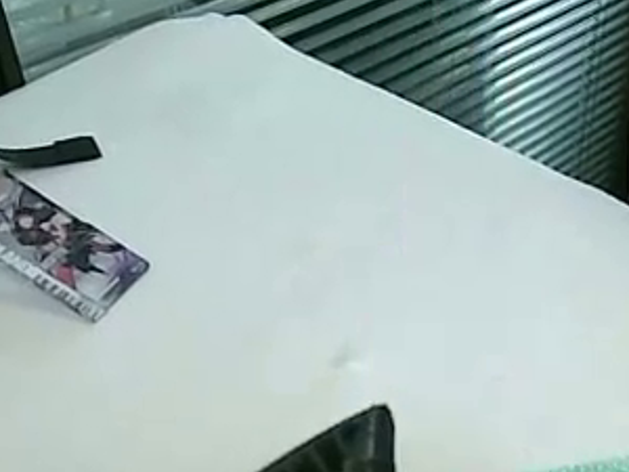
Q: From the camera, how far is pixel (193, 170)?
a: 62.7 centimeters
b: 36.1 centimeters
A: a
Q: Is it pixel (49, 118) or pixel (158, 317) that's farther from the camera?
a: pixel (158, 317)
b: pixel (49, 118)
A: b
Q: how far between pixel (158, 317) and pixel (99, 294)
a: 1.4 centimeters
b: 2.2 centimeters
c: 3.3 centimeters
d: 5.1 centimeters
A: c
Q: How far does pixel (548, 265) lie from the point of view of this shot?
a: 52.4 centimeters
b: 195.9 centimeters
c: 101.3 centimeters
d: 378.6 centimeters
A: a
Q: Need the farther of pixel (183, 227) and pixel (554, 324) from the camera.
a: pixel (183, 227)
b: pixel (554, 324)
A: a
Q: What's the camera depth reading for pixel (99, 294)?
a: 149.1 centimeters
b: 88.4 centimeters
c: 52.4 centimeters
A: c
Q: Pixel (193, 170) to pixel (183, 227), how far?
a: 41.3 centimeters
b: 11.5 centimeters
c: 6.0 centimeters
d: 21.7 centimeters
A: c
